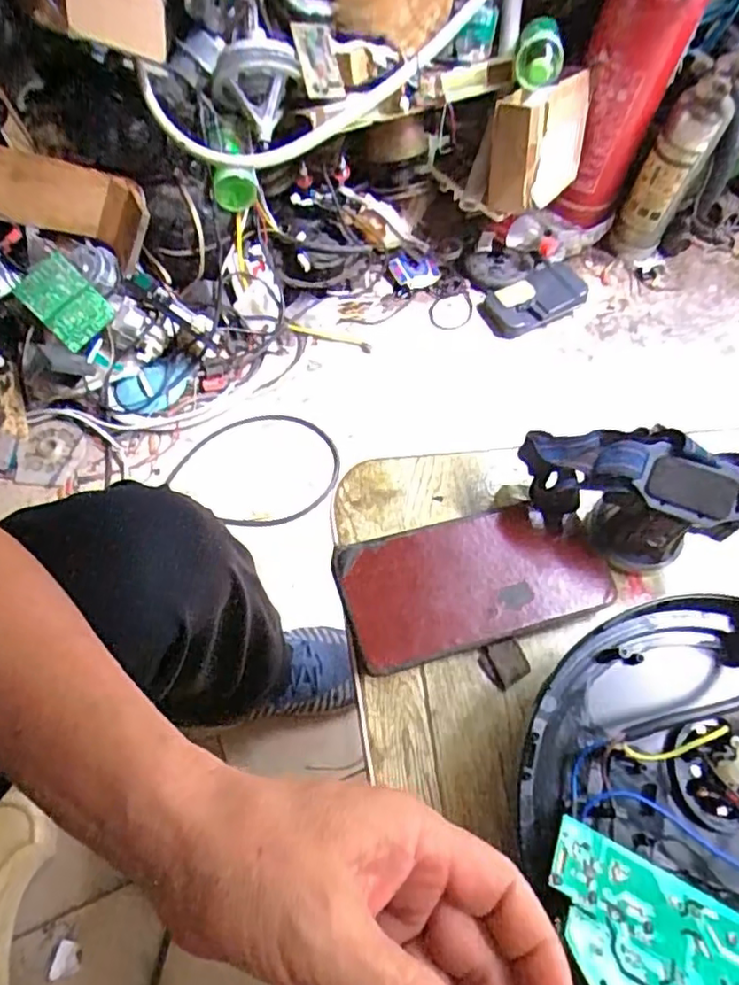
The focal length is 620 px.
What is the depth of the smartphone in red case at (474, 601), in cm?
38.8
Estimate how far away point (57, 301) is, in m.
0.927
